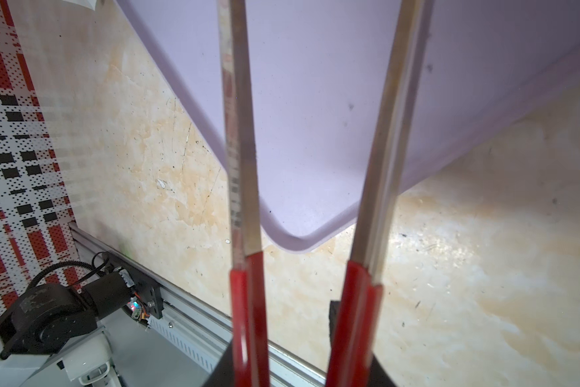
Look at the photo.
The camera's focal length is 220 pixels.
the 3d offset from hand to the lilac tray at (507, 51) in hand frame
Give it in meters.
0.102 m to the right / 0.097 m up / 0.060 m forward.
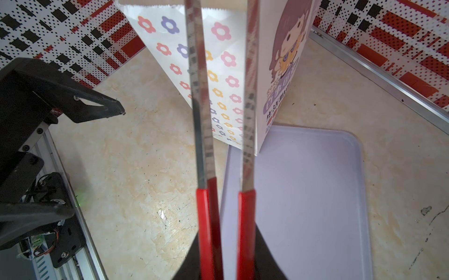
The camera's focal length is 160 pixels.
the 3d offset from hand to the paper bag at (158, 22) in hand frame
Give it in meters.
0.053 m to the left / 0.107 m up / 0.087 m forward.
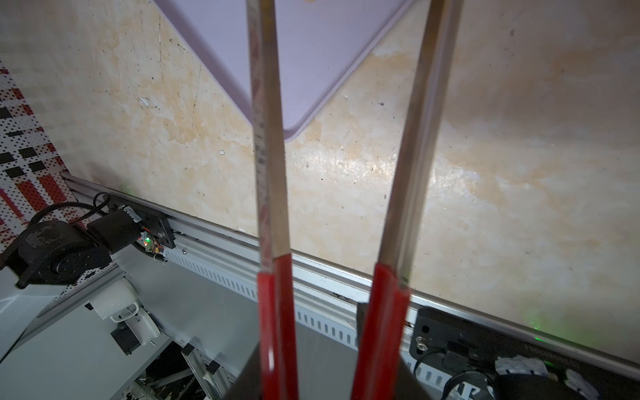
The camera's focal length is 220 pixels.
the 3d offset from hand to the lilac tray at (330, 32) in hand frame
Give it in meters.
0.006 m to the right / 0.111 m up / 0.119 m forward.
